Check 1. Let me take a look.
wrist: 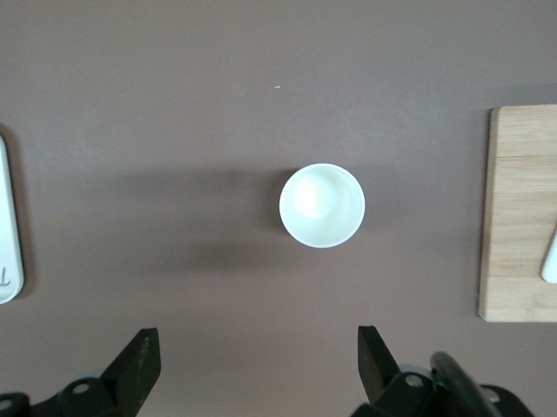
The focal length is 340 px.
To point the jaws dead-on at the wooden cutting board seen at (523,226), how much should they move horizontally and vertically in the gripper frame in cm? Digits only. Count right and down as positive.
[+27.7, -1.8]

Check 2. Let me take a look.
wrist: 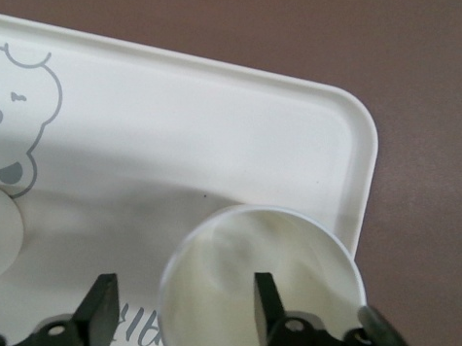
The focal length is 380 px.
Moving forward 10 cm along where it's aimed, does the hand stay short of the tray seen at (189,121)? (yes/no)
no

